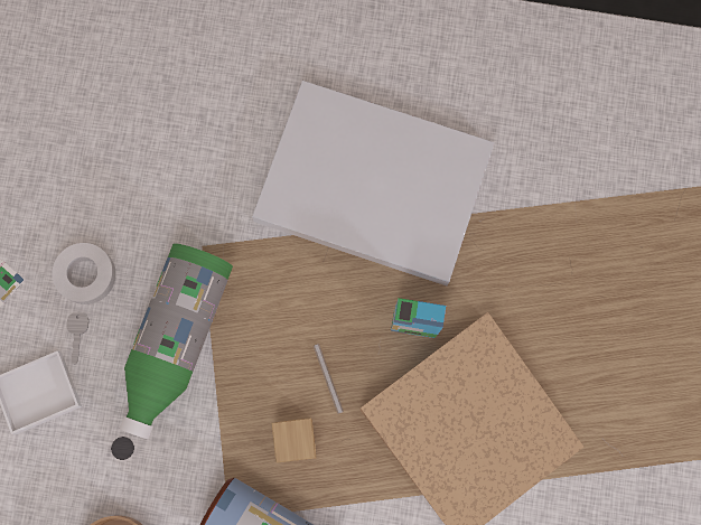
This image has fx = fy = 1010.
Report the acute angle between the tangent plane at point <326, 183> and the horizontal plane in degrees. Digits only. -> 0
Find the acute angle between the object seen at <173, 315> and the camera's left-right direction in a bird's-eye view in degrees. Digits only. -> 71
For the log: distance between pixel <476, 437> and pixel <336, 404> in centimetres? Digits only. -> 14
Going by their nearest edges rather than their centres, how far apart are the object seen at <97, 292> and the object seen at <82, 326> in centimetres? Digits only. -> 1
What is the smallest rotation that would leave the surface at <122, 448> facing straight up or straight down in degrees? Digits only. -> 0
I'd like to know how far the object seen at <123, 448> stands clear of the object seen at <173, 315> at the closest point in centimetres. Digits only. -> 2
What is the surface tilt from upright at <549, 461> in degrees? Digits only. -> 78
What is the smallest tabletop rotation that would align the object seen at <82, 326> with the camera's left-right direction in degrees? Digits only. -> 88
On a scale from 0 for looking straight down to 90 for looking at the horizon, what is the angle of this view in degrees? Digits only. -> 11
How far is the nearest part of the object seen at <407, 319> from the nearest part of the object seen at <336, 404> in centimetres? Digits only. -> 7
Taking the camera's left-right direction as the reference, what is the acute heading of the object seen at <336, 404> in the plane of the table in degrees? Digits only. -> 70
